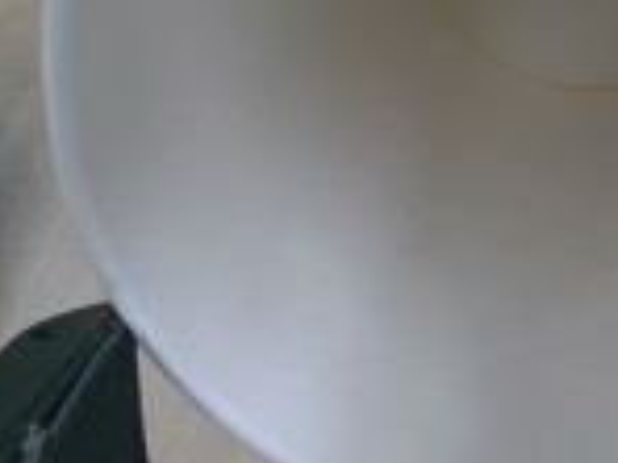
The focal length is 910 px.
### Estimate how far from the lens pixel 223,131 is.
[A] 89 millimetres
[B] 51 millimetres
[A] 89 millimetres

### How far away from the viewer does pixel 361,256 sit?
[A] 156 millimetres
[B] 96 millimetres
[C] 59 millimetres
[B] 96 millimetres

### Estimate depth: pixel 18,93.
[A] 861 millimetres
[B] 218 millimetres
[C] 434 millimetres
[B] 218 millimetres

